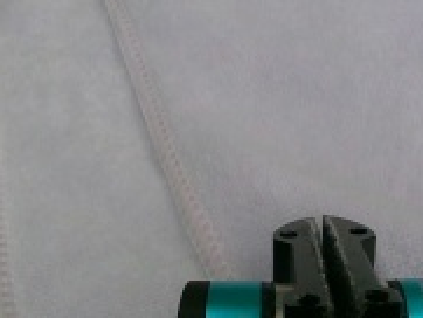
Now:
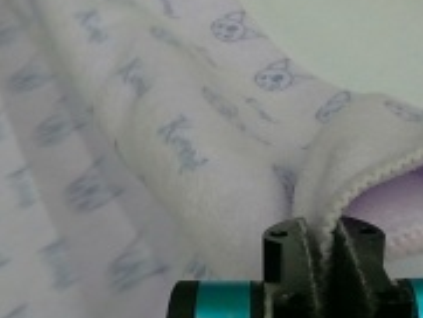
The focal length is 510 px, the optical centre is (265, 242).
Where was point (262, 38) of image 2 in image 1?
out of view
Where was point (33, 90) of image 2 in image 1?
out of view
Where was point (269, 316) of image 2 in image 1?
on the gripper
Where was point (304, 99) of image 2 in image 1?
out of view
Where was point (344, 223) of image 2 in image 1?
moved
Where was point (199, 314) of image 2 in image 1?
on the gripper
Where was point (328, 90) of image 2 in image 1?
out of view
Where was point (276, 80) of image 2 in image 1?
out of view
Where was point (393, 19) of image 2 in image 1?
out of view
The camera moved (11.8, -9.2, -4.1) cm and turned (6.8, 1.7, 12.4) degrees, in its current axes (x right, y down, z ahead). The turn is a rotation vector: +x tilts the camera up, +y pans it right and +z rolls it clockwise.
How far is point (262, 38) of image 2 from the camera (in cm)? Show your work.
In image 1: out of view, so can't triangulate
Estimated depth ≈ 27.7 cm
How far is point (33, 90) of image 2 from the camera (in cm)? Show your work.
In image 1: out of view, so can't triangulate
Estimated depth ≈ 29.1 cm
